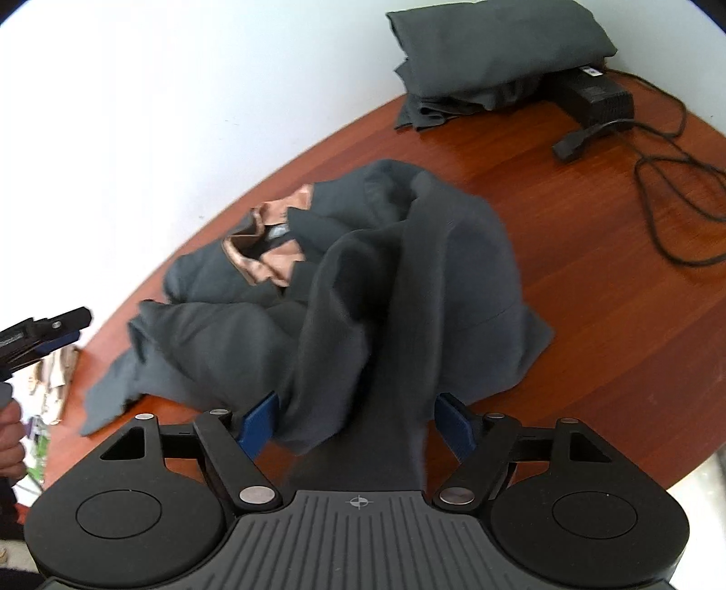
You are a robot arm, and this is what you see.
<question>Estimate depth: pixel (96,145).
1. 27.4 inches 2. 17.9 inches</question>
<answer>2</answer>
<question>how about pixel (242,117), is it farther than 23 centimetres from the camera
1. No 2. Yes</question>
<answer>2</answer>
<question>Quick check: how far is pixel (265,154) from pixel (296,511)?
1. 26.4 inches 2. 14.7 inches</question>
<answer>1</answer>
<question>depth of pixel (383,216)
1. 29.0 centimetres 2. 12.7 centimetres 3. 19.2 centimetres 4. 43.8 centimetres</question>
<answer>1</answer>
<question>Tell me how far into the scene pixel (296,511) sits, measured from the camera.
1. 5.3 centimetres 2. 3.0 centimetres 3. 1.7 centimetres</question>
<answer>1</answer>
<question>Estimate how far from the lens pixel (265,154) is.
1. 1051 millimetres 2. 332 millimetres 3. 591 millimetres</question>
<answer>3</answer>
